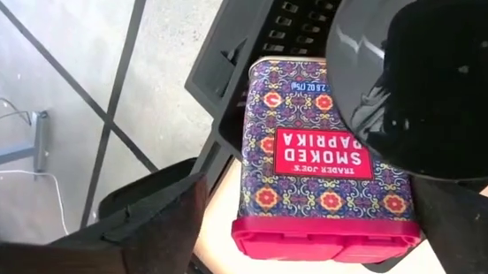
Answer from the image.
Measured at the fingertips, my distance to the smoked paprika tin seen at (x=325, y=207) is 1.7 cm.
